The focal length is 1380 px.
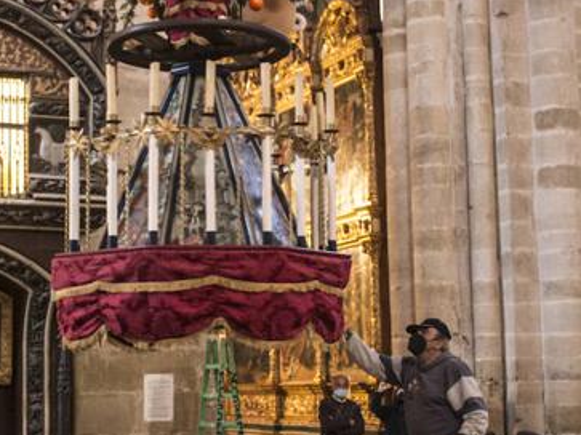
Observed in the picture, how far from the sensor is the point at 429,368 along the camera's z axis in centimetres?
777

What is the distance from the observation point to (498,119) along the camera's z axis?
45.5 ft

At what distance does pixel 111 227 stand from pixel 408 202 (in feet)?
28.0

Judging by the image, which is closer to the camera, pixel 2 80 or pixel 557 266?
pixel 2 80

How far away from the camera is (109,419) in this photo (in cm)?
1197

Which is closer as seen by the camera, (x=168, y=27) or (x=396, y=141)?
(x=168, y=27)

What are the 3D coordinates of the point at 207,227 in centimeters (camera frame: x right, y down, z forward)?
(-36, 4, 597)

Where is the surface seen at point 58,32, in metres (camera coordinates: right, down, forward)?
(-1.85, -1.47, 10.89)

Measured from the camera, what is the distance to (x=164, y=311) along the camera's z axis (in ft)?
19.2

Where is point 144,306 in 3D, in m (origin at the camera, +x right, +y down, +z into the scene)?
(-0.62, 0.38, 5.86)

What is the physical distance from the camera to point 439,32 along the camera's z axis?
14.1m

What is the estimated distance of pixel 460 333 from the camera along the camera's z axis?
13.6m

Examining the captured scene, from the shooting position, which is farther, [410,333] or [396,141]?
[396,141]

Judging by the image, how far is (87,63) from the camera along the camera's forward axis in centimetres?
1092

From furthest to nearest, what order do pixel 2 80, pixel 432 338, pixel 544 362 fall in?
pixel 544 362 > pixel 2 80 > pixel 432 338

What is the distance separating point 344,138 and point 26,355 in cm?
672

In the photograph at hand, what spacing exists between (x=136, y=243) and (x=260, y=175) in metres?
0.69

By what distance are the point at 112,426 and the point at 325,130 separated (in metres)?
5.98

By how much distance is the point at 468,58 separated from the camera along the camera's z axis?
1396 cm

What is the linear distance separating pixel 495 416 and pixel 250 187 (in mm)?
7511

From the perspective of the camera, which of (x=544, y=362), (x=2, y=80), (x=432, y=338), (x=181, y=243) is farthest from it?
(x=544, y=362)

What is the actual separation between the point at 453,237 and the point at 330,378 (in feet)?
6.78

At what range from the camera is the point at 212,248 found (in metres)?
5.85
